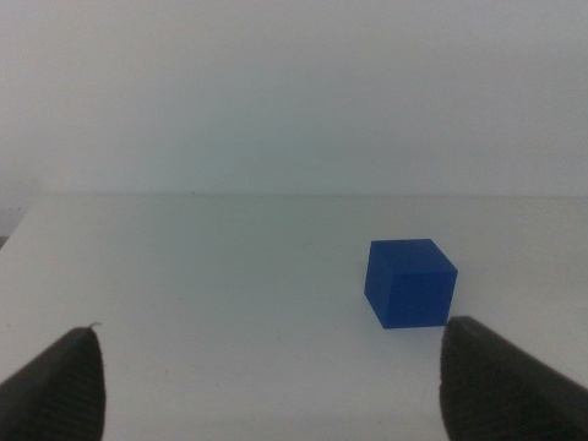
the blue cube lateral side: right
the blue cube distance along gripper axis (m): 0.27
